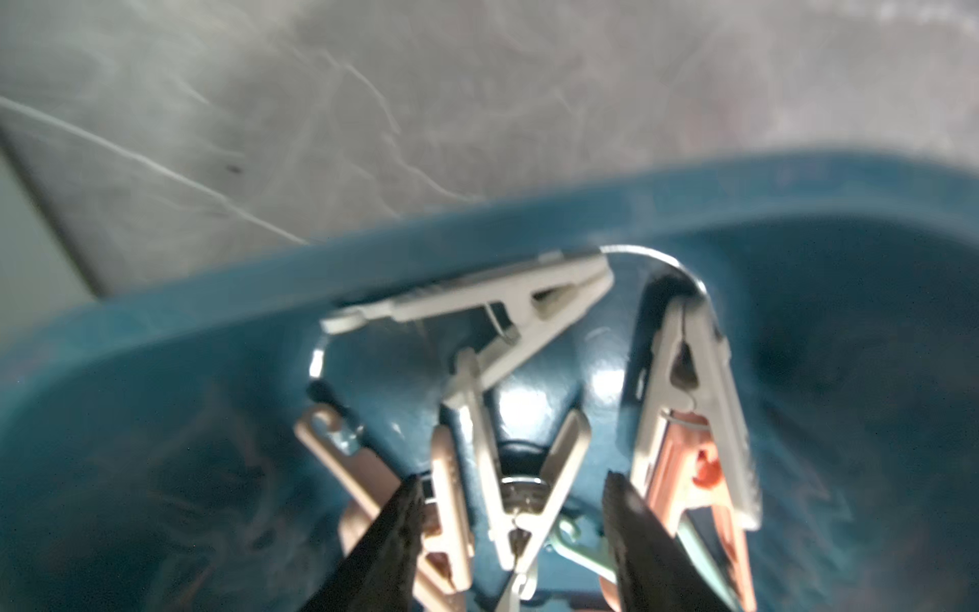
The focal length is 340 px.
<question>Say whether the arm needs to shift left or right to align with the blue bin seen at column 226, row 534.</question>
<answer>left</answer>
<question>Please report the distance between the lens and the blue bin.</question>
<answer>8.8 cm</answer>
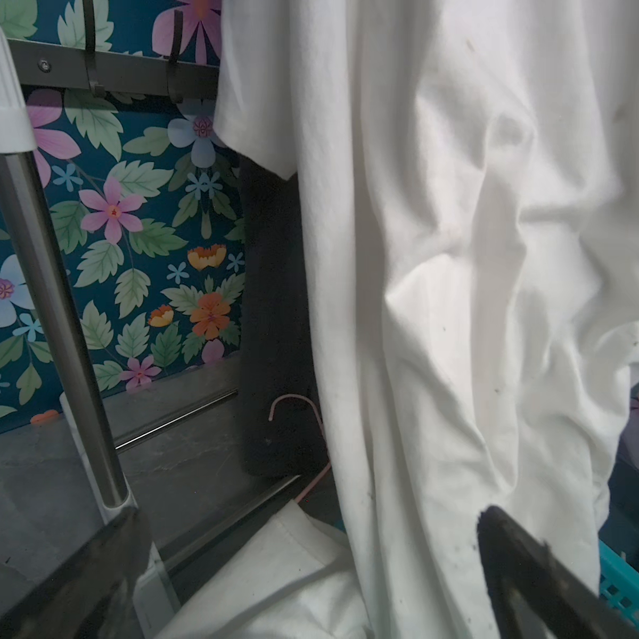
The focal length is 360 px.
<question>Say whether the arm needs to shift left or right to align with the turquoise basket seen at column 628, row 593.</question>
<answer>right</answer>
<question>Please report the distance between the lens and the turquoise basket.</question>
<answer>31.8 cm</answer>
